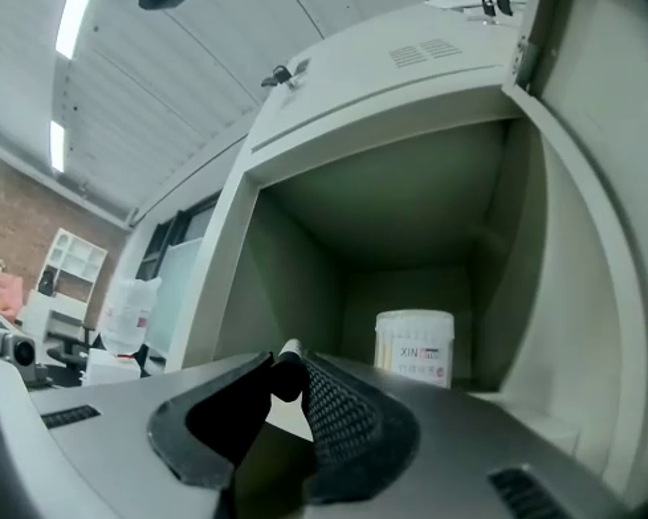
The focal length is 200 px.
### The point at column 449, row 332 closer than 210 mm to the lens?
yes

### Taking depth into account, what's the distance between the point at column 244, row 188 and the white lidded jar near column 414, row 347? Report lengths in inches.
8.1 in

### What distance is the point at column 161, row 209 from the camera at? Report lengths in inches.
100.9 in

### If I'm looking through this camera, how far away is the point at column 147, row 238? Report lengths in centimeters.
279.5 cm

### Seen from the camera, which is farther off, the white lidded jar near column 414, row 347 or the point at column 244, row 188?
the point at column 244, row 188

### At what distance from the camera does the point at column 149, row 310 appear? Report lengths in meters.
0.890 m

